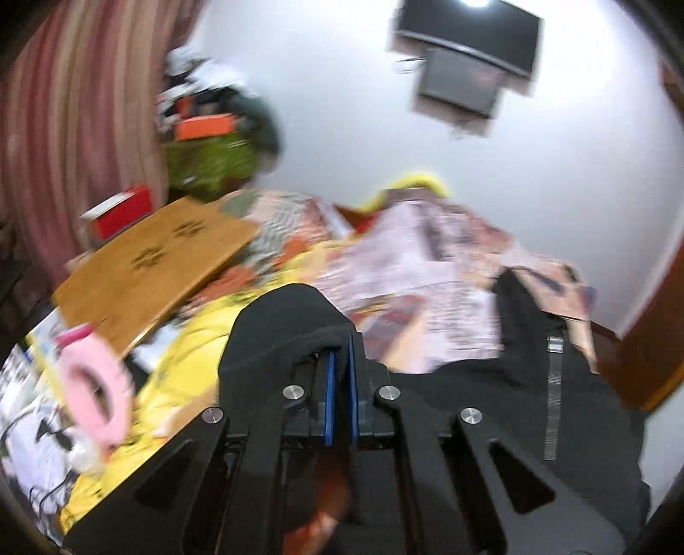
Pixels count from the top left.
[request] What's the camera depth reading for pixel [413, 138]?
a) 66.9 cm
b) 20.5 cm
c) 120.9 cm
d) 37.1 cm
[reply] c
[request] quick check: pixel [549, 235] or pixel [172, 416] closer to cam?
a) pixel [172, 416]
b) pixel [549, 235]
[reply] a
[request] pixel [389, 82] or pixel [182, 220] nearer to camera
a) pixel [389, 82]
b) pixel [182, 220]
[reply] b
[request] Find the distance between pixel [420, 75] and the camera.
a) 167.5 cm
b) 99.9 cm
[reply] b
